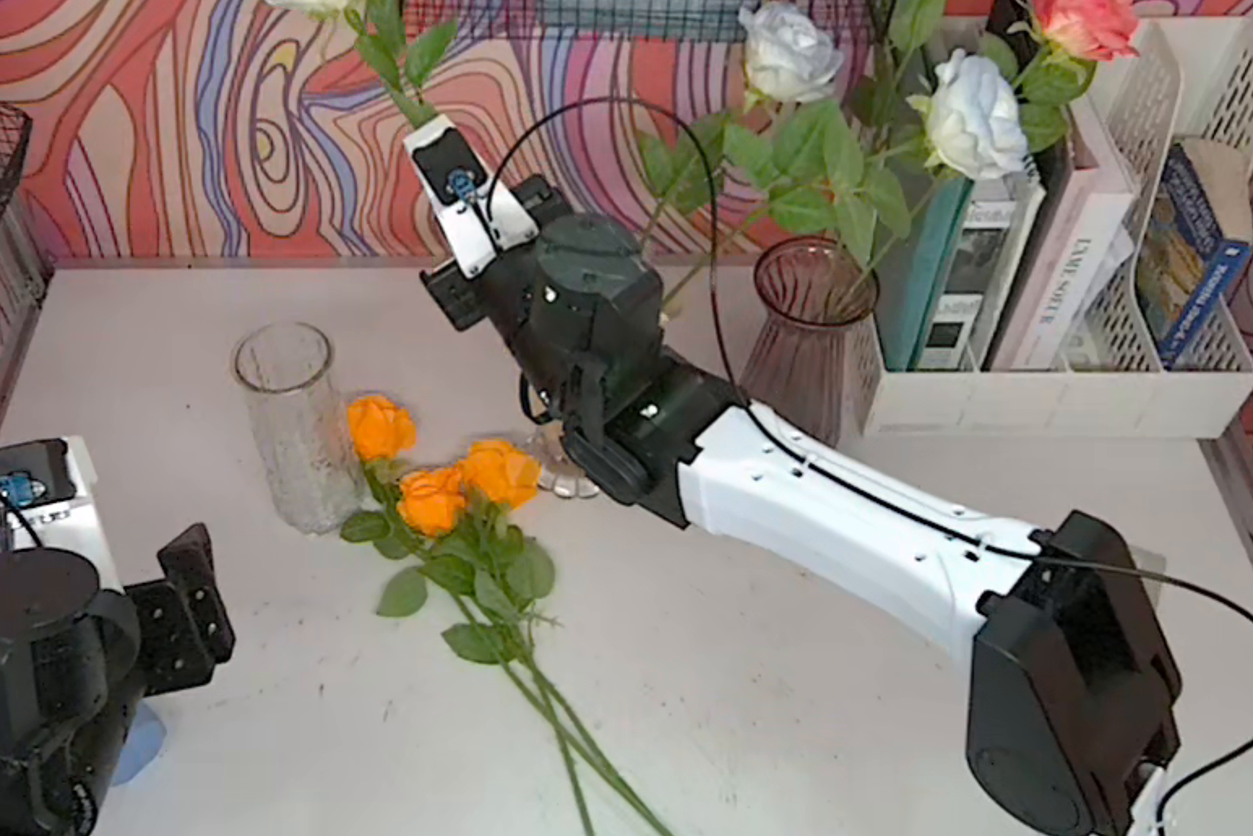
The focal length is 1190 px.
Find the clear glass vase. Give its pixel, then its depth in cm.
(297, 416), 90.6 cm
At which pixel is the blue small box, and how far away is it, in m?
(1187, 268), 1.030 m
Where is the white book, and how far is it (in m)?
(1091, 219), 0.916 m
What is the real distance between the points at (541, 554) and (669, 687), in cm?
15.4
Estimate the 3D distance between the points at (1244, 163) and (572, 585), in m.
0.69
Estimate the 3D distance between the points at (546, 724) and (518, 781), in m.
0.05
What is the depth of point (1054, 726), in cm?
51.0
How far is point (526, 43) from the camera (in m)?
1.09
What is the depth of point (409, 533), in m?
1.00
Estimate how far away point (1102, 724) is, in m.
0.54
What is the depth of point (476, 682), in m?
0.94
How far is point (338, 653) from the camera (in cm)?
95.8
